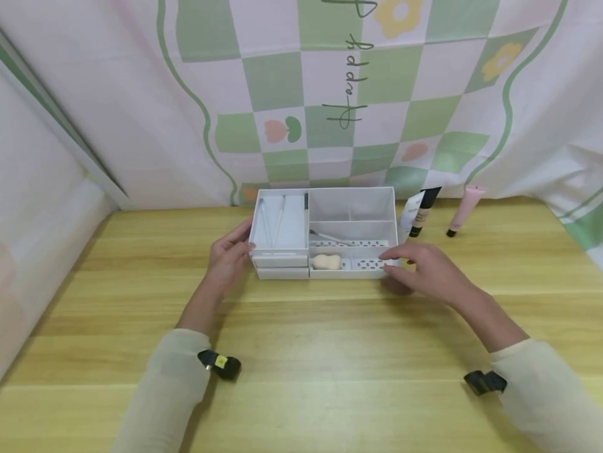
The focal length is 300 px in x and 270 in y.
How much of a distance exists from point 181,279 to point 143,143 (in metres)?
0.287

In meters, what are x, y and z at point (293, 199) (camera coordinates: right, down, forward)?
(-0.015, -0.057, 0.582)

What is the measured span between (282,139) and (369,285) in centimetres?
33.0

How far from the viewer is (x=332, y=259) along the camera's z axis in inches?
21.47

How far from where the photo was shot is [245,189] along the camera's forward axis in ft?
2.158

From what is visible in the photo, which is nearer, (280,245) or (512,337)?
(512,337)

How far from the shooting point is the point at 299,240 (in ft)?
1.682

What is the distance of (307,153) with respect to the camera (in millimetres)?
566

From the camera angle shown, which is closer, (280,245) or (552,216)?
(280,245)

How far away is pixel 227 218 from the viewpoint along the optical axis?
2.326 feet

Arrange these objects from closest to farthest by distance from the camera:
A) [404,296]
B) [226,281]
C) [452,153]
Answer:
1. [226,281]
2. [404,296]
3. [452,153]

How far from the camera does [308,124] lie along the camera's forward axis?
1.700ft

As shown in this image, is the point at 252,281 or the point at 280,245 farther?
the point at 252,281

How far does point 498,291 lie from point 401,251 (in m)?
0.221

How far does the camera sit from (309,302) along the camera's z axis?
0.526 meters

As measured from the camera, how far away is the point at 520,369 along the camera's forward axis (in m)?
0.325

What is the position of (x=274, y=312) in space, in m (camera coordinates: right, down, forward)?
(-0.047, 0.164, 0.518)

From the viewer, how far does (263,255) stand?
496 mm

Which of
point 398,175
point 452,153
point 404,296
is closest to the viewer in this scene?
point 404,296

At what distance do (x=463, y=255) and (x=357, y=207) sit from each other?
229mm

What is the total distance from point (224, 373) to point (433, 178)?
0.541m

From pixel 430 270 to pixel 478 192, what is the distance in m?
0.210

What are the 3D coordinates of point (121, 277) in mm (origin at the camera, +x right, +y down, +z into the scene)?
(-343, 108, 577)
